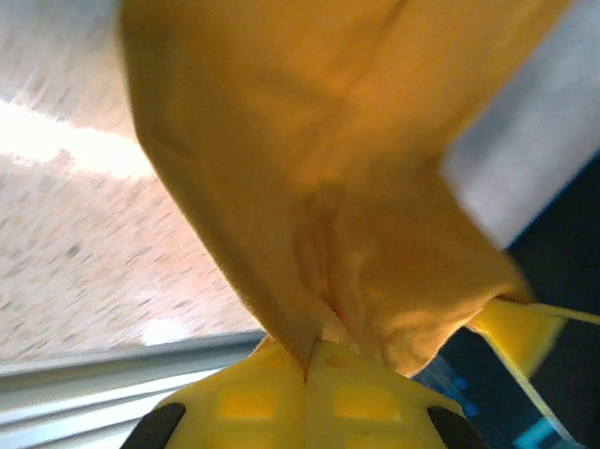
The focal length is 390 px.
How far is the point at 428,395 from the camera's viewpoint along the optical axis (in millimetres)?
66

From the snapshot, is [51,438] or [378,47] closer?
[378,47]

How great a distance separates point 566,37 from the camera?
0.883 ft

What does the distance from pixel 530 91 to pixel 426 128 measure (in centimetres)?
12.8

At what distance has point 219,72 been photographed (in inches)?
5.27

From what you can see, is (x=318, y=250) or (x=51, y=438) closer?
(x=318, y=250)

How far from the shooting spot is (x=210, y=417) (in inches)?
2.38

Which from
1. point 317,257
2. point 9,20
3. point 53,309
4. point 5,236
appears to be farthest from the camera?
point 317,257

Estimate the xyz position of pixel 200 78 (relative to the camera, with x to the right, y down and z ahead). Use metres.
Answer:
(-0.034, -0.050, 0.130)

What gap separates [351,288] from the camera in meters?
0.195

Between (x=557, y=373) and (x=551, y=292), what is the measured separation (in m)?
0.515

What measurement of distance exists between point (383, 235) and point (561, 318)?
0.092 m

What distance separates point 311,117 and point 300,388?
12.9 cm

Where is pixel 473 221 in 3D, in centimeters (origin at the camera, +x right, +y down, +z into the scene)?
(10.0, -0.2, 22.2)

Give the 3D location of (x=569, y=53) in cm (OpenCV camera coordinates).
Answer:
(20.4, -12.9, 28.7)

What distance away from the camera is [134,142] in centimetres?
13.4

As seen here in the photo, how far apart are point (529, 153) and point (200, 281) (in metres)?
0.344

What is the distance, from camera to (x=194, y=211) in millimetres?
130

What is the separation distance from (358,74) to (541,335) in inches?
5.82

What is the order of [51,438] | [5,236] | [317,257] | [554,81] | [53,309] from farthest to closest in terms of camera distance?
[554,81], [51,438], [317,257], [53,309], [5,236]

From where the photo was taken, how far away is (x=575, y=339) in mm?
174

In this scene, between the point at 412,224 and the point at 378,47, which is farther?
the point at 412,224

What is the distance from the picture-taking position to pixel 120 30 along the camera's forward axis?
108mm
